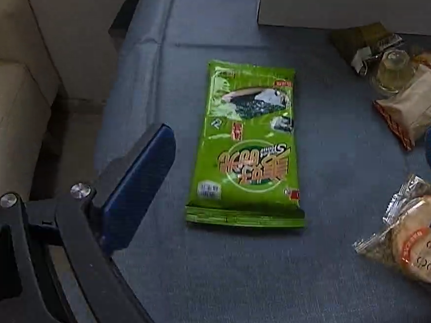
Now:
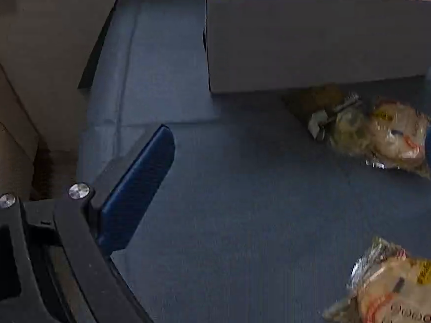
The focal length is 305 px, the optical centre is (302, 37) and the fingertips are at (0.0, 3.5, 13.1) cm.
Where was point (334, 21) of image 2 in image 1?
out of view
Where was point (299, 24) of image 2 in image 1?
out of view
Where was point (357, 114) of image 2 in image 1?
[401, 54]
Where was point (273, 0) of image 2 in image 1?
out of view
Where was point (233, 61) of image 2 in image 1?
out of view
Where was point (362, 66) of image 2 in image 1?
[404, 16]
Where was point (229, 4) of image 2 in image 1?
out of view
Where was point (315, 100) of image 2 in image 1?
[362, 35]
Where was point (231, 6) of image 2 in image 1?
out of view
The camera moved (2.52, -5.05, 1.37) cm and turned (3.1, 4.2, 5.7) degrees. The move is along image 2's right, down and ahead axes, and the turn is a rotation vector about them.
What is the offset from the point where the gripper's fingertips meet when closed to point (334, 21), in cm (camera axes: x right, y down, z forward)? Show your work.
In image 1: out of view, so can't triangulate
Depth by eye ≈ 29.2 cm
Right of the camera = (x - centre x) · depth / focal length = (334 - 302) · 29.2 / 305 = 3.1 cm
Down from the camera = (y - centre y) · depth / focal length = (21 - 37) · 29.2 / 305 = -1.5 cm
From the fingertips = (right, down, depth) - fingertips = (3.1, -1.5, 29.2) - (0.0, 3.5, 13.1) = (3.1, -5.0, 16.1) cm
Between the fingers? no
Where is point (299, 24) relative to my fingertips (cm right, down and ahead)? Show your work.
In image 1: out of view, so can't triangulate
Depth by eye ≈ 28.4 cm
Right of the camera = (x - centre x) · depth / focal length = (299 - 302) · 28.4 / 305 = -0.3 cm
Down from the camera = (y - centre y) · depth / focal length = (24 - 37) · 28.4 / 305 = -1.2 cm
From the fingertips = (right, down, depth) - fingertips = (-0.3, -1.2, 28.4) - (0.0, 3.5, 13.1) = (-0.3, -4.7, 15.3) cm
Between the fingers? no
